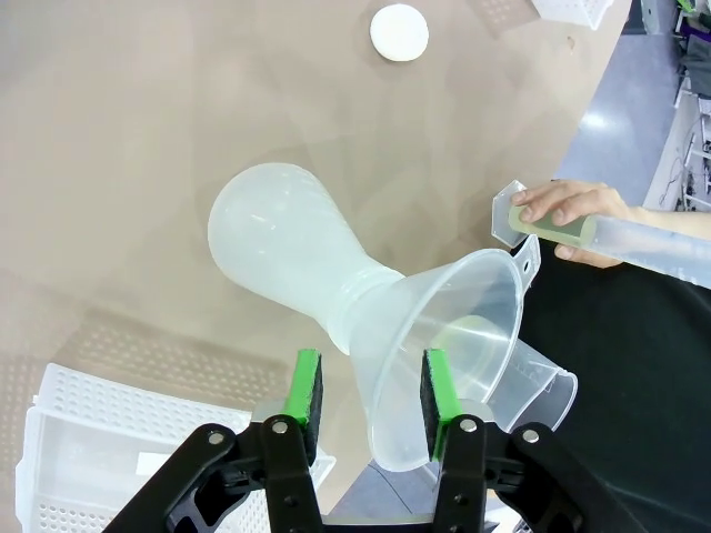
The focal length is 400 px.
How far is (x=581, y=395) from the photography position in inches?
15.72

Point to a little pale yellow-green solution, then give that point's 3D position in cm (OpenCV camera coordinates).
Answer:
[550, 225], at (17.2, -4.3, 33.0)

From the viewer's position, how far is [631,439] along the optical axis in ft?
1.113

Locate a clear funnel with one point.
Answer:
[467, 322]

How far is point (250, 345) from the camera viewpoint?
359 mm

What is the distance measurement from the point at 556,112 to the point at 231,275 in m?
0.441

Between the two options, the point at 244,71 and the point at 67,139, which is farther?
the point at 244,71

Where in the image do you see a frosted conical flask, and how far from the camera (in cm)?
(279,250), 23.2 cm

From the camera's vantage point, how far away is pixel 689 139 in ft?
9.288

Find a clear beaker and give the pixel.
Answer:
(543, 391)

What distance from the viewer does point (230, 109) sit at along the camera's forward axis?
271 mm

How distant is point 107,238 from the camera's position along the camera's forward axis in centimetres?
25.7

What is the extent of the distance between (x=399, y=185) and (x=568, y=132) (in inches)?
11.63

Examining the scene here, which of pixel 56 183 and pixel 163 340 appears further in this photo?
pixel 163 340

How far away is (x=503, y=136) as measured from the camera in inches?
16.51

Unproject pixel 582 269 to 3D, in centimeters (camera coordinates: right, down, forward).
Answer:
(28.4, -0.6, 45.5)

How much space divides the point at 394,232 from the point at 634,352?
11.95 inches

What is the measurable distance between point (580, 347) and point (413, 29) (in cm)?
38.6

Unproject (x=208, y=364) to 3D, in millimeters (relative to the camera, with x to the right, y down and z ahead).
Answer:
(-136, 82, 342)

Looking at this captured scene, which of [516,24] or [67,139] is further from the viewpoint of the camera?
[516,24]

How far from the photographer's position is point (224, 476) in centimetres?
9.0
